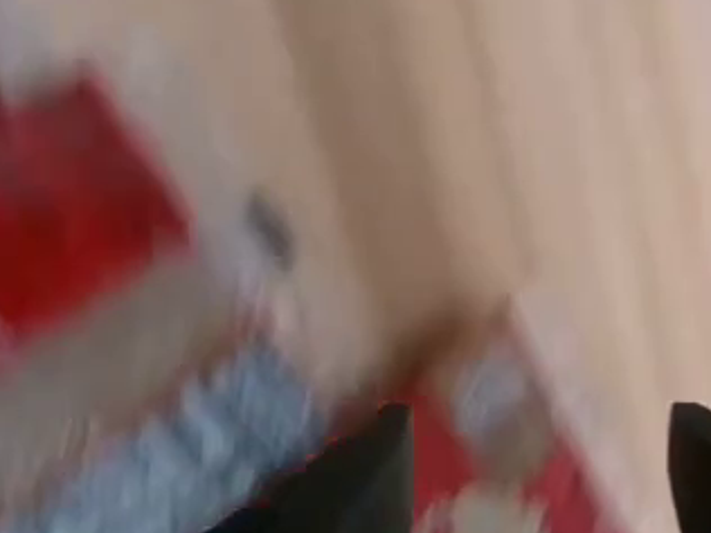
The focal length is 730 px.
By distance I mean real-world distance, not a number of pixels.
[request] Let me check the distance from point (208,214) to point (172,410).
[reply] 4.7cm
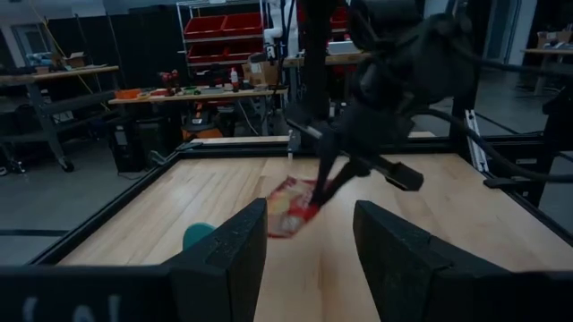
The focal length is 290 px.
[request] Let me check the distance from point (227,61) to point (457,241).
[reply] 336.9cm
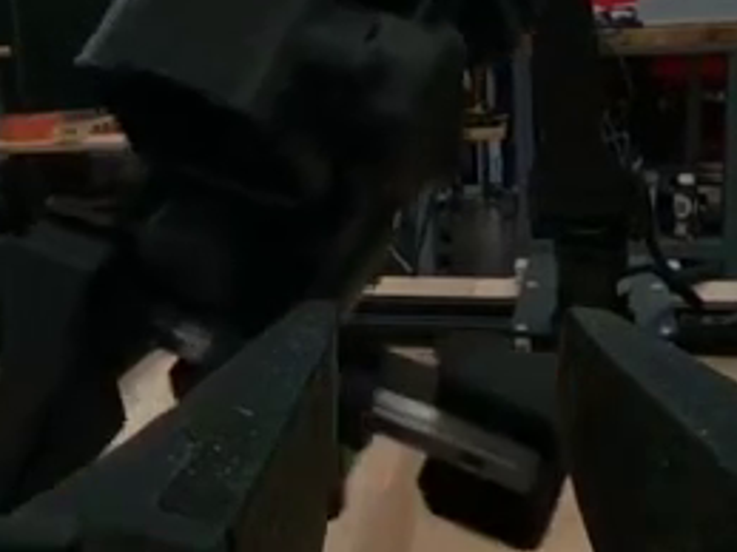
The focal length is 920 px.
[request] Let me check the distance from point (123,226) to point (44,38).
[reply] 427.6cm
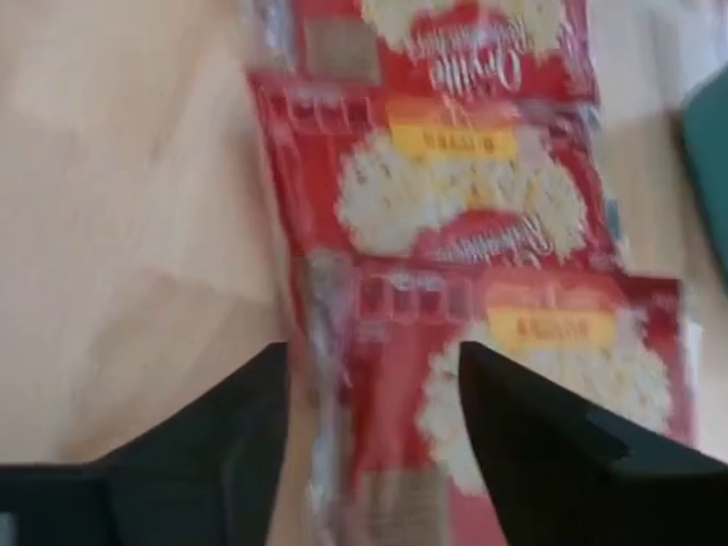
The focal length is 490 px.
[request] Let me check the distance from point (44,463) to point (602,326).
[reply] 18.1cm
